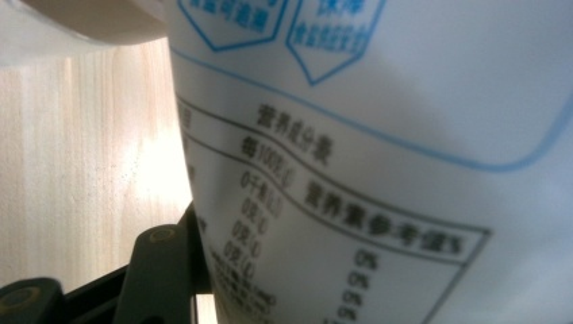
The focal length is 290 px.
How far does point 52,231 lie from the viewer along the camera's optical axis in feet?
0.40

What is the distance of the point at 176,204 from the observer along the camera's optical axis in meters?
0.21

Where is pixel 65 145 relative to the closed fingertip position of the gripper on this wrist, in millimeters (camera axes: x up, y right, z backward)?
(14, -109, -20)

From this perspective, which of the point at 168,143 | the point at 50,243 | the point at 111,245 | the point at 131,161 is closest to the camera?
the point at 50,243

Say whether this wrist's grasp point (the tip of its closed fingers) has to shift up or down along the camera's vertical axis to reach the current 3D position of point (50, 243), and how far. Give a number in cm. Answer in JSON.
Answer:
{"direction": "down", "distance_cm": 2.8}

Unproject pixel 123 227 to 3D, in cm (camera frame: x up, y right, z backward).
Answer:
(-3.6, -9.0, -16.2)

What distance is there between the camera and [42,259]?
0.385 ft

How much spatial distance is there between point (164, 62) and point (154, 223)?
119 mm

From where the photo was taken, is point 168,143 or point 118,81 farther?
point 168,143

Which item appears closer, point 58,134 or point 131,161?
point 58,134

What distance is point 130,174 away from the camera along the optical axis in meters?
0.17

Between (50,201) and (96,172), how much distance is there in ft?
0.09

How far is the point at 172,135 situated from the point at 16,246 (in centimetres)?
12.2

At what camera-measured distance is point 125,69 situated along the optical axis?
0.18 m

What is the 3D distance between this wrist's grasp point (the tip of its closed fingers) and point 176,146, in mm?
144

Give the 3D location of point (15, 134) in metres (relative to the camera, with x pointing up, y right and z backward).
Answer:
(0.011, -0.105, -0.113)

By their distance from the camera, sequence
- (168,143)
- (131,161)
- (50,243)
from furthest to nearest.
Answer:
(168,143) > (131,161) > (50,243)

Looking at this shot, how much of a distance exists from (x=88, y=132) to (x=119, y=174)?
0.03m

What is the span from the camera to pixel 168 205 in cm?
20.4

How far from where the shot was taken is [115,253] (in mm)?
155

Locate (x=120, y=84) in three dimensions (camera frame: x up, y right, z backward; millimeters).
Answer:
(46, -97, -172)

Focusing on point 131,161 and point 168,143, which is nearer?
point 131,161

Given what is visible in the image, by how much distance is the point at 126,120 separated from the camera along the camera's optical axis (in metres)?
0.17

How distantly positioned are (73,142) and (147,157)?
5.3 centimetres

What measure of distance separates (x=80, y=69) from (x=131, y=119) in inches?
1.54

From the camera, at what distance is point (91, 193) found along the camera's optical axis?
14.4cm
